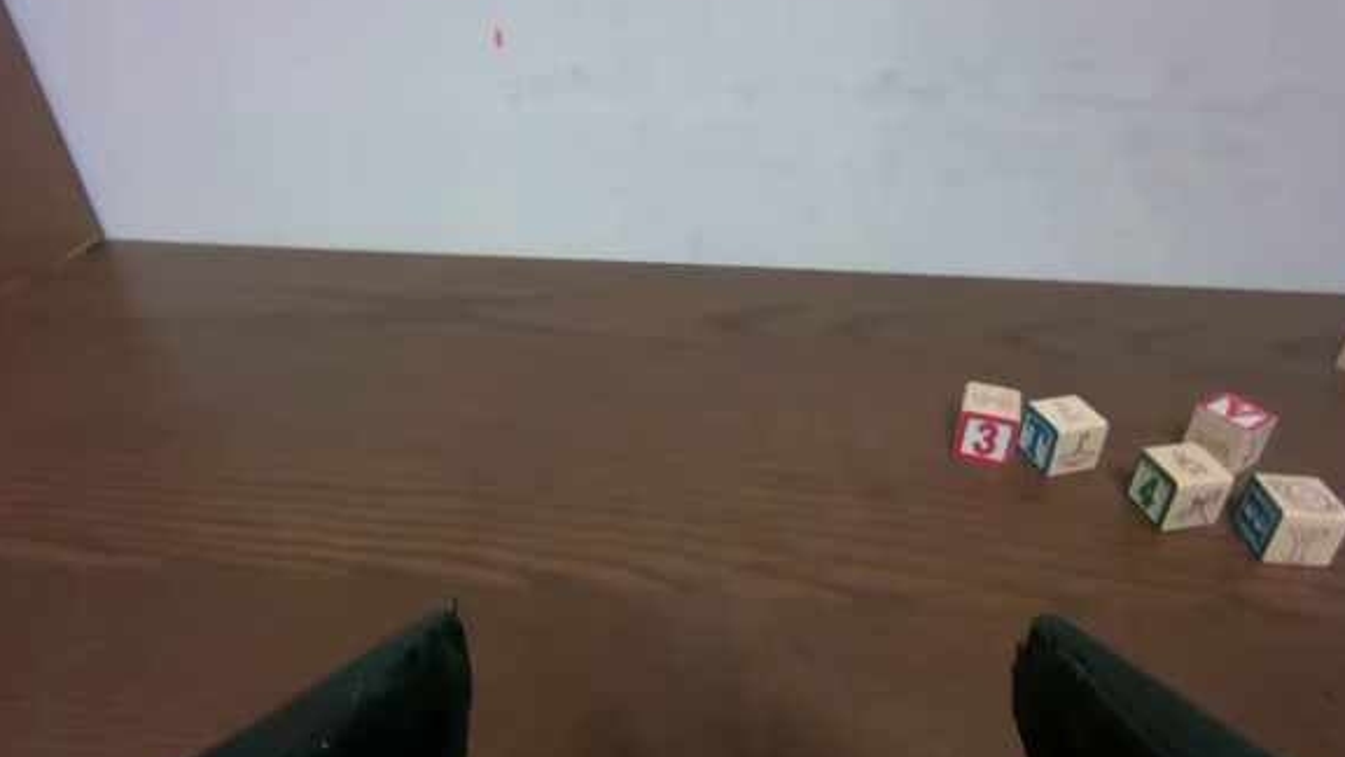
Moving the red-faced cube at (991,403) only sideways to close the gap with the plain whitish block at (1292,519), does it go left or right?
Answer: right
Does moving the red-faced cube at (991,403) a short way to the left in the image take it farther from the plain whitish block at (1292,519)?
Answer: yes
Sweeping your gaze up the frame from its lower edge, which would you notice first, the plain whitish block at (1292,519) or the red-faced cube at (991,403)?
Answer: the plain whitish block
